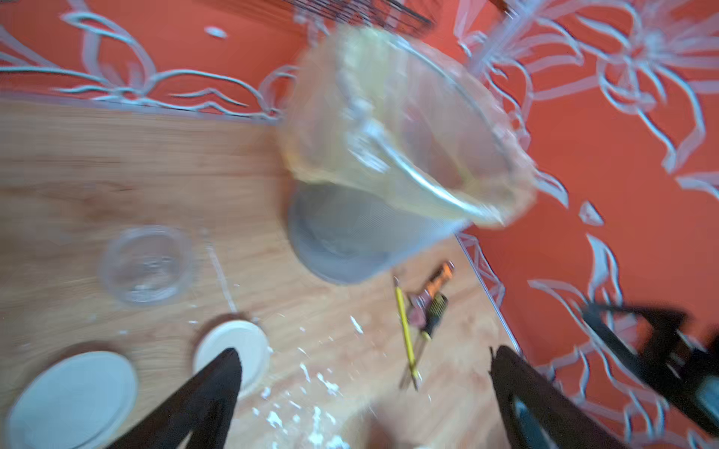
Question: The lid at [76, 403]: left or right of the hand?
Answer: For the lid at [76, 403], it's left.

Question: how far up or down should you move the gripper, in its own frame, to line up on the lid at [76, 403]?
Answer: Move the gripper 16.0 centimeters down.

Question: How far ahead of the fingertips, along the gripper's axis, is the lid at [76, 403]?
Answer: 7.3 centimeters ahead.

